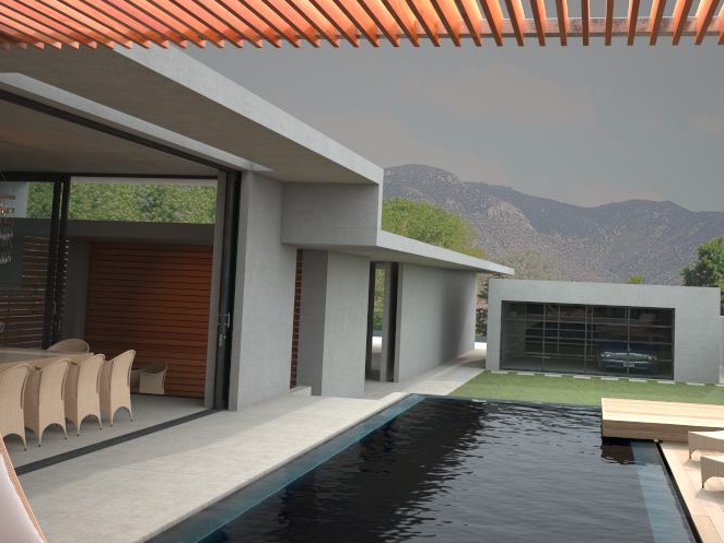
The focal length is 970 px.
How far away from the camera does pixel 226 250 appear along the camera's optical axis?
43.3 feet

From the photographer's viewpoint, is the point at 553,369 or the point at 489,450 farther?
the point at 553,369

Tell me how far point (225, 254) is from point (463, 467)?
490cm

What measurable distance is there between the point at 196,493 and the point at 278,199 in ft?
22.7

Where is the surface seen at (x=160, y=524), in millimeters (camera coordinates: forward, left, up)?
(7181, 1448, -1817)

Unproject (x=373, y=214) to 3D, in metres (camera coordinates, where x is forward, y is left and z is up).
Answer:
(14.35, -0.17, 0.85)

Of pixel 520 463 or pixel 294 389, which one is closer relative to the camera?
pixel 520 463

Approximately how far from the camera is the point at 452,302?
107ft

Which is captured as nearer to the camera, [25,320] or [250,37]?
[250,37]

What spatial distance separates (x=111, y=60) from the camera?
673 centimetres

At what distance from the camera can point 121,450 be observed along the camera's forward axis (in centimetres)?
1006

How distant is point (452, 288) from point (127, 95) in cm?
2511

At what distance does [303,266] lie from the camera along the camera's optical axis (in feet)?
57.2

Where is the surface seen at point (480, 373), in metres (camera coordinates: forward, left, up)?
(28.36, -3.47, -2.95)

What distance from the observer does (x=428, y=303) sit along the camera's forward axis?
91.8 ft

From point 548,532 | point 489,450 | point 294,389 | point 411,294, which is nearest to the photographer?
point 548,532

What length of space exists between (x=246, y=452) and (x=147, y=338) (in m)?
8.77

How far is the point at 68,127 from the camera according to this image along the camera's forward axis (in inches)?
395

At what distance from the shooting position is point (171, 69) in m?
7.26

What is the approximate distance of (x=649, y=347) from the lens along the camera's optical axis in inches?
1127

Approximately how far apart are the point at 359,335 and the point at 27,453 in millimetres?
10820

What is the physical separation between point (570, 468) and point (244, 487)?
3.48 metres

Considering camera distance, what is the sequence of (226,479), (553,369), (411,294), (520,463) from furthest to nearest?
(553,369) → (411,294) → (520,463) → (226,479)
